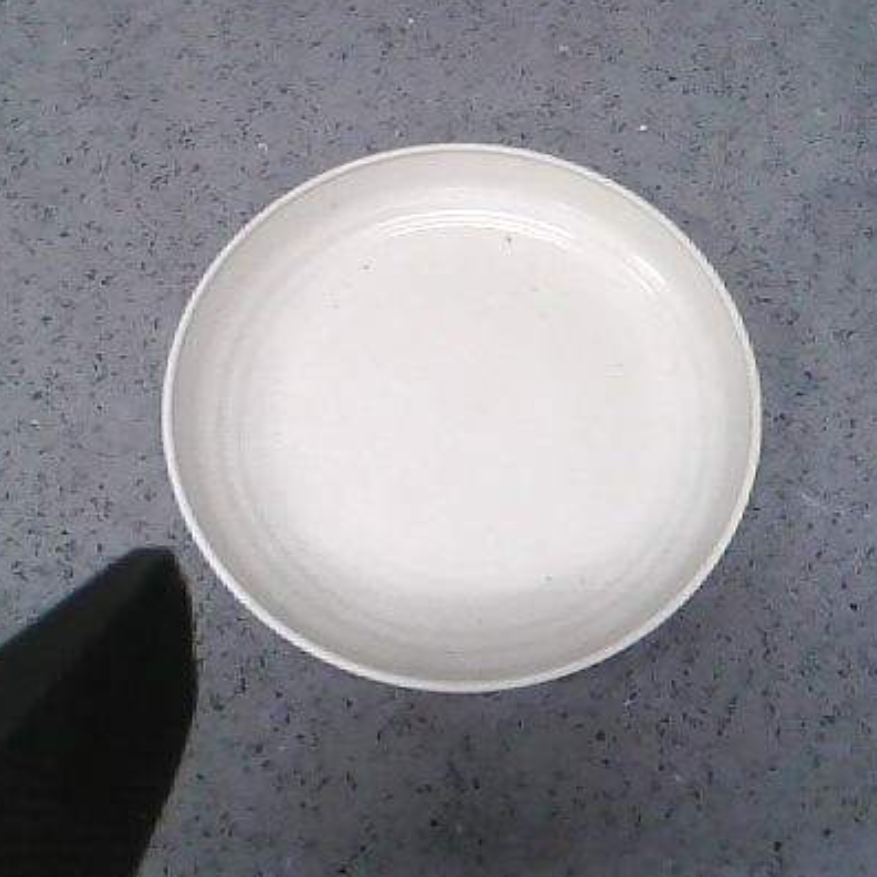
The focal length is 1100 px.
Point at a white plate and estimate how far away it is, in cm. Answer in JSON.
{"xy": [465, 396], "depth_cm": 37.5}
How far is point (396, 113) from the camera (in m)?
0.443
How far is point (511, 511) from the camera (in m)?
0.357
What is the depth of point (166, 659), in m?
0.111
